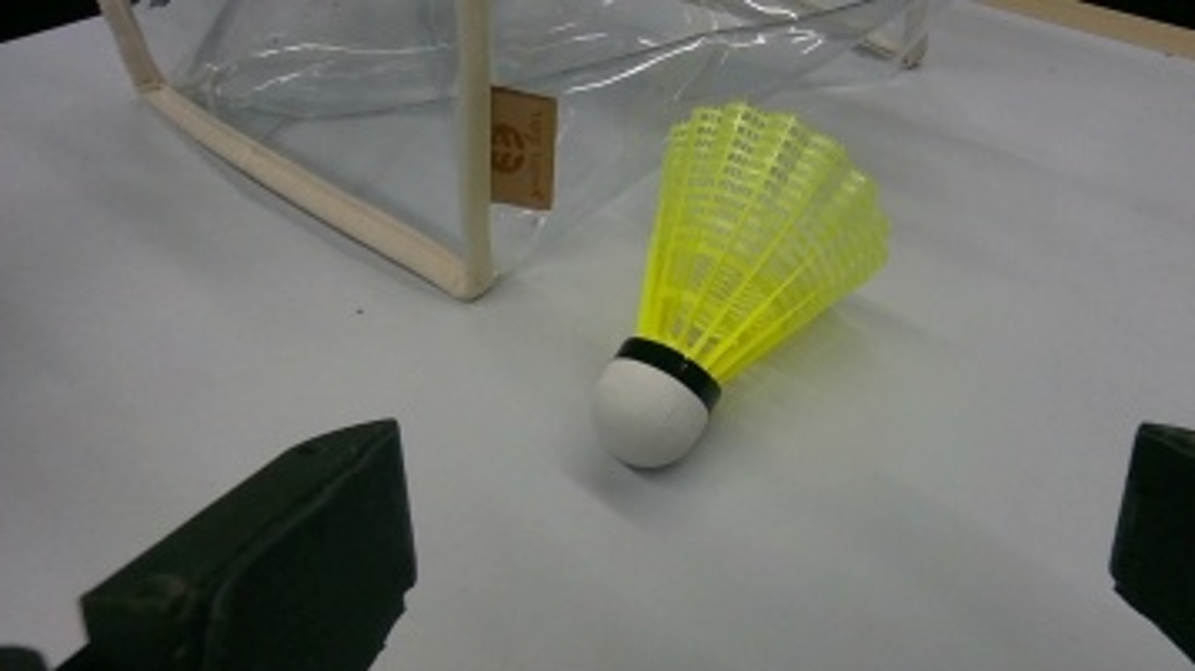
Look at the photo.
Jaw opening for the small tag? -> 0.6 in
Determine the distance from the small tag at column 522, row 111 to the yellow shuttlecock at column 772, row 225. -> 3.0 in
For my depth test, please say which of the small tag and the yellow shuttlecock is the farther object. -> The small tag
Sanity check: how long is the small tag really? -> 1.1 in
